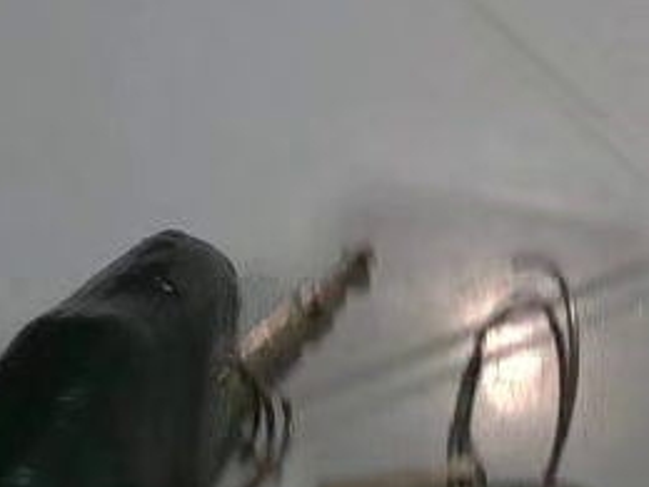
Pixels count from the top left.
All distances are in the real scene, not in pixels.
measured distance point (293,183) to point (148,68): 35 mm
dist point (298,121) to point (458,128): 25 mm
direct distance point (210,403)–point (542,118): 92 mm
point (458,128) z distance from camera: 163 mm
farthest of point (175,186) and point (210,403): Point (175,186)
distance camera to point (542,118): 165 mm
